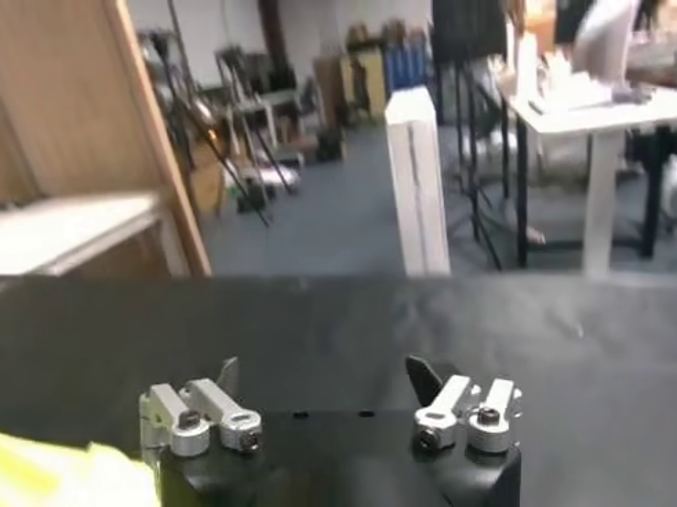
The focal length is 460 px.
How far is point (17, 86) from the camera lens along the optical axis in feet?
5.033

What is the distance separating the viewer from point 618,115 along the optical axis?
125.4cm

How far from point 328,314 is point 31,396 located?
0.331 meters

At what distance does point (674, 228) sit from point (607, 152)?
1463mm

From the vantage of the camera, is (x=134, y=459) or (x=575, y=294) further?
(x=575, y=294)

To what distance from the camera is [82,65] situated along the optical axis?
4.826 ft

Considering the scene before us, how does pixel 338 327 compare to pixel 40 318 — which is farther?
pixel 40 318

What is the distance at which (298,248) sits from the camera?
317.8cm

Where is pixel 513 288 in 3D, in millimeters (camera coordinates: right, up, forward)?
(188, -38, 507)

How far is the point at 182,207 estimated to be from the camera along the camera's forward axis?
1302 mm

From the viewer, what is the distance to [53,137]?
1.583 metres

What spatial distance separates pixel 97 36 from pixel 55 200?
2.103ft

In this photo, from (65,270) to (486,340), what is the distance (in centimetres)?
91.1

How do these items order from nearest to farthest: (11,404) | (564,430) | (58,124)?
(564,430)
(11,404)
(58,124)

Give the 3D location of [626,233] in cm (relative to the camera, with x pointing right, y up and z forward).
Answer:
(145.3, 10.0, 240.8)

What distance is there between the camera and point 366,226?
3355 millimetres

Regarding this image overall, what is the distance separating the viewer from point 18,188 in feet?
6.438

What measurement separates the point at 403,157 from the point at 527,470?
0.896 m

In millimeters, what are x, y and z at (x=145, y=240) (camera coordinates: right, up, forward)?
(-580, 39, 1319)

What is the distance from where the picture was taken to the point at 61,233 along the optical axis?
118.1 cm

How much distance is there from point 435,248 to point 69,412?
36.52 inches

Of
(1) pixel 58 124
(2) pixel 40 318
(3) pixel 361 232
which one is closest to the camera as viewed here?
(2) pixel 40 318
